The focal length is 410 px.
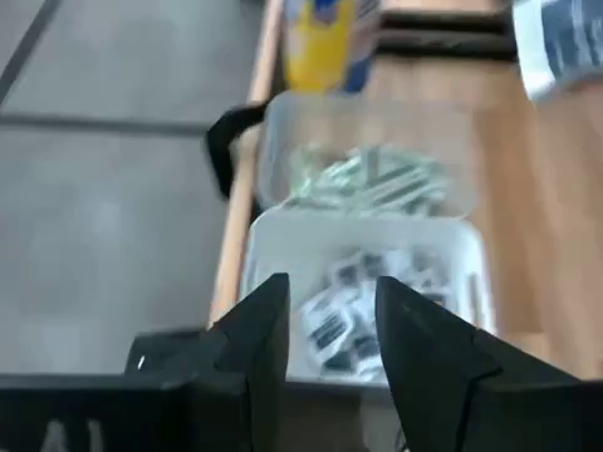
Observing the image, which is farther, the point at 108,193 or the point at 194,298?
the point at 108,193

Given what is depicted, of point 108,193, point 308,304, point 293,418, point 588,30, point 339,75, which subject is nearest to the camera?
point 293,418

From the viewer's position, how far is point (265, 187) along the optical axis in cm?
40.0

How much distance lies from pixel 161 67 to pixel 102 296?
3.390ft

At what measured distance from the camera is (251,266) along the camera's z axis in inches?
13.64

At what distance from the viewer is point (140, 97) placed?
1.676 metres

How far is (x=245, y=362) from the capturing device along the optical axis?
0.062m

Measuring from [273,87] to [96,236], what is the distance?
109.1 cm

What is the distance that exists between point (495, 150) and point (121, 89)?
5.366 ft

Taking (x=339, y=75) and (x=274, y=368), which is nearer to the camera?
(x=274, y=368)

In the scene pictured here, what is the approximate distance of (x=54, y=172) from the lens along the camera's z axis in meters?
1.501

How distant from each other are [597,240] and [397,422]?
29.2 cm

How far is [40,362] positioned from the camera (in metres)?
1.181

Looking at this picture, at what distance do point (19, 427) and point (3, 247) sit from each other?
1644mm

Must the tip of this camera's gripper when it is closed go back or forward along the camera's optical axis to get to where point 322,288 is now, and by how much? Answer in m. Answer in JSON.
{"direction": "forward", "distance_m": 0.279}

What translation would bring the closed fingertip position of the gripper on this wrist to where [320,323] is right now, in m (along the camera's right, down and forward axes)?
(0.007, 0.069, 0.260)

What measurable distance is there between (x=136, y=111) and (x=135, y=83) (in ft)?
0.527

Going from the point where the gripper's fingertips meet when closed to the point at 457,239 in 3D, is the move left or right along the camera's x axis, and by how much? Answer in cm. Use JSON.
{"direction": "right", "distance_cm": 12.7}

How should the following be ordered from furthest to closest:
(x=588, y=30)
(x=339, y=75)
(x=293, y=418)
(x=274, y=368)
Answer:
(x=588, y=30)
(x=339, y=75)
(x=293, y=418)
(x=274, y=368)

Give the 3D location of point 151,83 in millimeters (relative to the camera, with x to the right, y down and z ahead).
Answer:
(-633, -601, 1715)

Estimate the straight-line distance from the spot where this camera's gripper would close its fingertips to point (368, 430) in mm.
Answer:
283

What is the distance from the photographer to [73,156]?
153.5 cm

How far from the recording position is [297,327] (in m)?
0.379

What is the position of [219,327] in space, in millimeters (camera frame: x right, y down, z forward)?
(-15, 19, 76)

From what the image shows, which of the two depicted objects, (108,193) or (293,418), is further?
(108,193)

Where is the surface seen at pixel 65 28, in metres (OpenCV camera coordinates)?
(-1.101, -0.925, 1.894)

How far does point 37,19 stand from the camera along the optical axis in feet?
6.318
